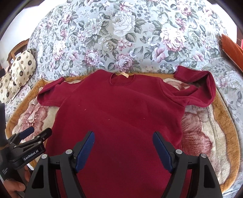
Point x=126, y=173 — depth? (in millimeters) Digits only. 142
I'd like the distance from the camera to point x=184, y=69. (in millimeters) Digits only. 314
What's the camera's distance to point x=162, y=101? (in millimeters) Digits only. 213
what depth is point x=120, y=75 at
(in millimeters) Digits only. 352
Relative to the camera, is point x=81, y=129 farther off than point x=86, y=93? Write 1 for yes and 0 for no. 0
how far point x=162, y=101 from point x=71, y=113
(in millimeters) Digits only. 252
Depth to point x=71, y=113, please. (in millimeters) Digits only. 247
